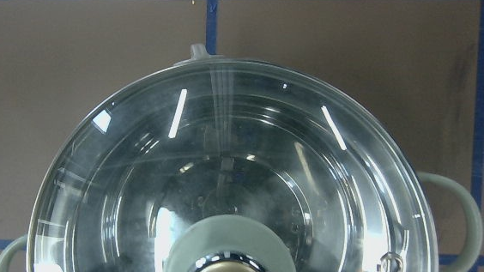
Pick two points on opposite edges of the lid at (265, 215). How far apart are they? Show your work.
Real size ≈ 22.9 cm
Edge pixels: (33, 215), (430, 215)
Size in pixels = 430 - 33 = 397 px
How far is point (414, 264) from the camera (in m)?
0.22
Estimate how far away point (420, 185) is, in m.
0.21
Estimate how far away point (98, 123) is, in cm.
23.4
